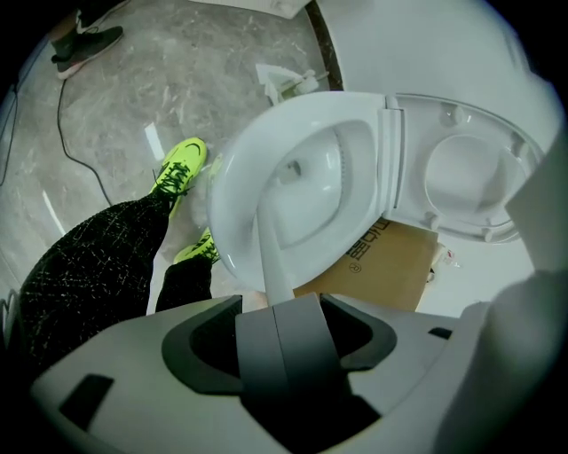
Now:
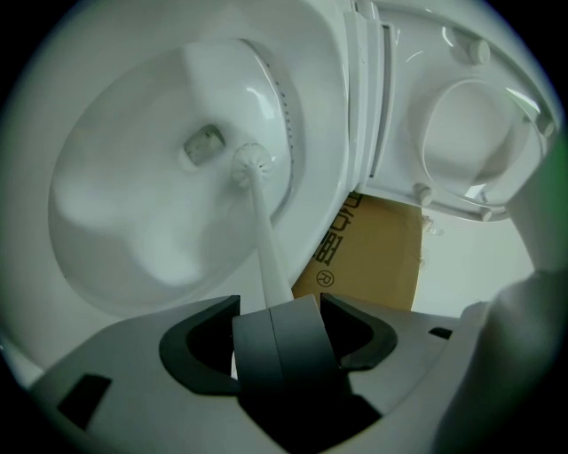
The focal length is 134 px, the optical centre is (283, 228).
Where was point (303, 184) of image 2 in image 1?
[348, 206]
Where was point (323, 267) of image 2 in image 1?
[354, 261]
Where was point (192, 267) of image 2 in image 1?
hidden
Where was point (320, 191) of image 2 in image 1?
[358, 211]
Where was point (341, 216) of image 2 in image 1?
[371, 233]
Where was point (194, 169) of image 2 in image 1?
[280, 186]
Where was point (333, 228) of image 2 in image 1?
[364, 239]
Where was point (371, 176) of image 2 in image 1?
[394, 207]
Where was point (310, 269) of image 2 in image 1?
[344, 260]
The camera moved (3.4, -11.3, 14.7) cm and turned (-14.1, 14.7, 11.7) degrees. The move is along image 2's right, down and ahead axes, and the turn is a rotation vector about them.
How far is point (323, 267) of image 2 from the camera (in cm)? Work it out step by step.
Same point in image 1: (354, 261)
Lens distortion: too large to triangulate
Estimated depth ≈ 26.4 cm
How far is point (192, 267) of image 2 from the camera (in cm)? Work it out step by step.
Same point in image 1: hidden, so can't triangulate
Estimated depth ≈ 20.5 cm
